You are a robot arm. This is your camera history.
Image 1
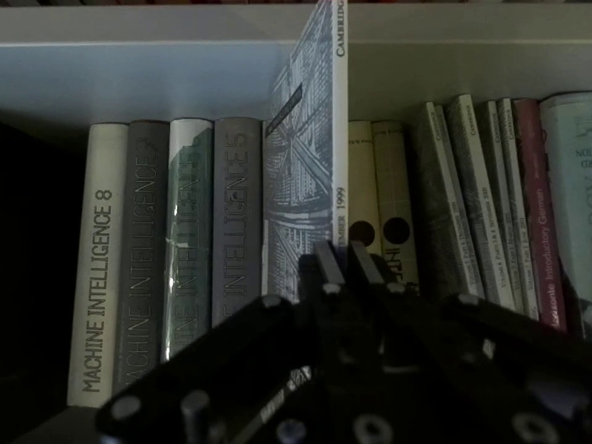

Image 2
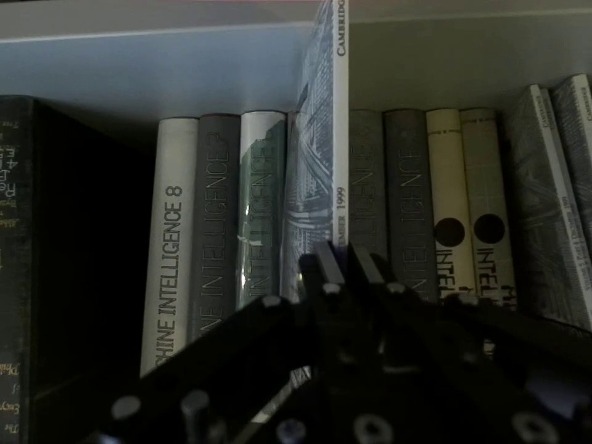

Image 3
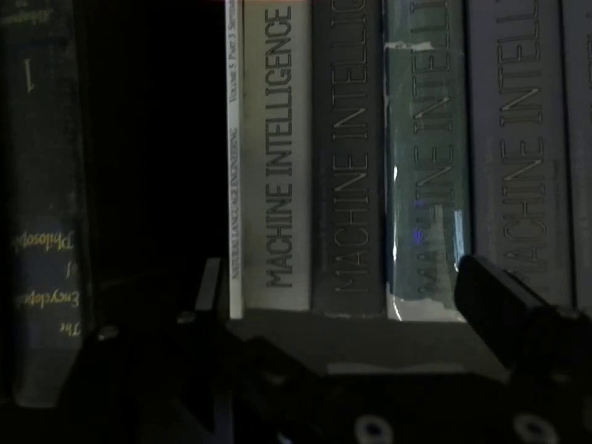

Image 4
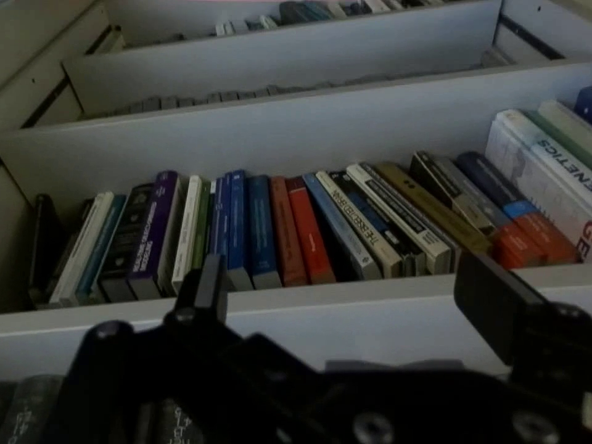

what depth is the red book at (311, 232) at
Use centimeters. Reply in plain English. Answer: From the lens, the red book at (311, 232) is about 63.2cm away.
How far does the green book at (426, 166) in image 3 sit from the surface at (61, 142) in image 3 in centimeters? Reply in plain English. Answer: The distance of the surface at (61, 142) in image 3 from the green book at (426, 166) in image 3 is about 18.1cm.
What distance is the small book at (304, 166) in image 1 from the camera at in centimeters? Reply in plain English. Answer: The depth of the small book at (304, 166) in image 1 is 20.8cm.
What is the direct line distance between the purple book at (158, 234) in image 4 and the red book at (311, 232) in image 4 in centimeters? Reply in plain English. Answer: The distance of the purple book at (158, 234) in image 4 from the red book at (311, 232) in image 4 is about 22.8cm.
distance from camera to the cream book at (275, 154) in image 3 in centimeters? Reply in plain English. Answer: From the lens, the cream book at (275, 154) in image 3 is about 24.2cm away.
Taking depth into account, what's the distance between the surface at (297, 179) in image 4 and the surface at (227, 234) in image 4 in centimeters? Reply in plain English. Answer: The surface at (297, 179) in image 4 and the surface at (227, 234) in image 4 sit about 18.4cm from each other.
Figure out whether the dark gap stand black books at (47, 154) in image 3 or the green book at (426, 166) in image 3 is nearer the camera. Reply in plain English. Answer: The nearer to the camera, of the green book at (426, 166) in image 3 and the dark gap stand black books at (47, 154) in image 3, is the dark gap stand black books.
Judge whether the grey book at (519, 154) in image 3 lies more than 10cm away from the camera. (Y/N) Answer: Y
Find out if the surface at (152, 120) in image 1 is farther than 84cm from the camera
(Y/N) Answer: N
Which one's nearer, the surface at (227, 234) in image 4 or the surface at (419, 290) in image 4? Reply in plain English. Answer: Comparing the surface at (227, 234) in image 4 and the surface at (419, 290) in image 4, the smaller distance from the camera belongs to the surface at (419, 290) in image 4.
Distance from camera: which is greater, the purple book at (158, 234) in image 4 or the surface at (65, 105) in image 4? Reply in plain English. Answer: Looking at the purple book at (158, 234) in image 4 and the surface at (65, 105) in image 4, the one further back is the surface at (65, 105) in image 4.
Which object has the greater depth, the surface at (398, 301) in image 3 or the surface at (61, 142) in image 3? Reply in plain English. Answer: Of the two, the surface at (398, 301) in image 3 and the surface at (61, 142) in image 3, the farther is the surface at (398, 301) in image 3.
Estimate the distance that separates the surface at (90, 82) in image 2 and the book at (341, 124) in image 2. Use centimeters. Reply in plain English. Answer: The direct distance between the surface at (90, 82) in image 2 and the book at (341, 124) in image 2 works out to 21.7cm.
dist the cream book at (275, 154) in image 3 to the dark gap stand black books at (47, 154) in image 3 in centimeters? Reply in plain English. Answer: Taking depth into account, the cream book at (275, 154) in image 3 and the dark gap stand black books at (47, 154) in image 3 are 11.8cm apart.
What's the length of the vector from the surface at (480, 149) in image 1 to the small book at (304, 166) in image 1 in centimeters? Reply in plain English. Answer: The small book at (304, 166) in image 1 lies at a distance from the surface at (480, 149) in image 1 of about 17.6cm.
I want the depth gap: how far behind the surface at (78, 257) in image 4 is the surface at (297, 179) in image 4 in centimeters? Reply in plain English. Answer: The surface at (297, 179) in image 4 is farther from the camera than the surface at (78, 257) in image 4 by 12.3cm.
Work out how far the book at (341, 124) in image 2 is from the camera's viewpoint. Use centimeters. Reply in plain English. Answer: The camera's distance to the book at (341, 124) in image 2 comes out to 16.3cm.
